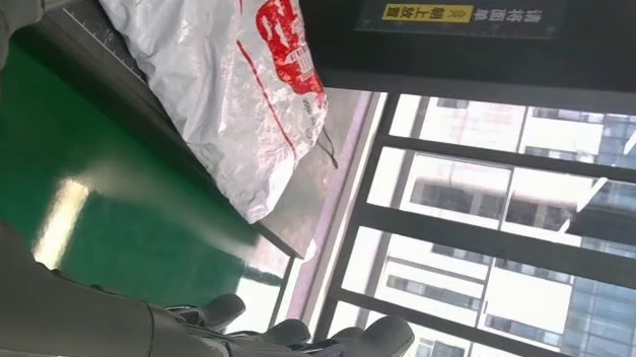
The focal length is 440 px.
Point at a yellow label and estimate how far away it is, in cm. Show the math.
Pixel: (431, 13)
Endpoints: (383, 13), (472, 13)
Size in pixels = 472 − 383 = 89 px
True size ≈ 9.1 cm
Distance from the camera = focal length × true size ÷ size in pixels = 440 × 9.1 ÷ 89 = 45.0 cm
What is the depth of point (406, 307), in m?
2.863
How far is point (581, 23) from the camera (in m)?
0.400
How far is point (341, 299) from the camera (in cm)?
302.5
